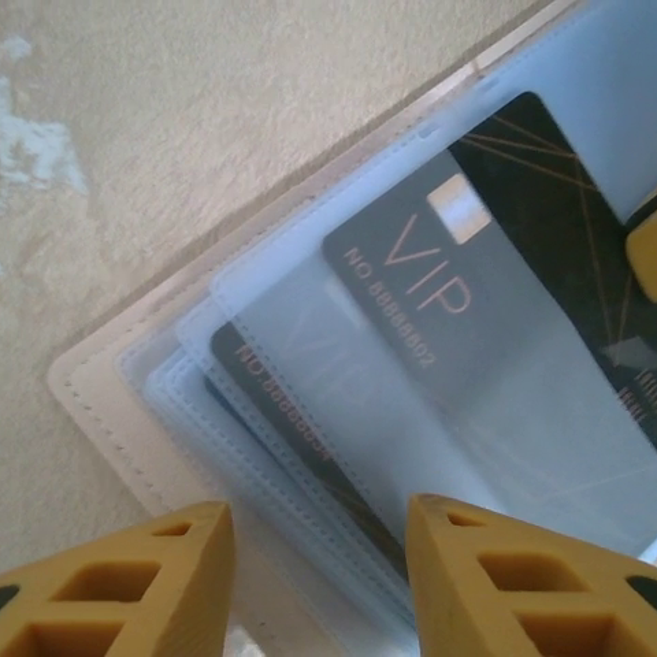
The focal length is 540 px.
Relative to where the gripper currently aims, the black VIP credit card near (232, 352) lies 1 inch to the left and 1 inch up.
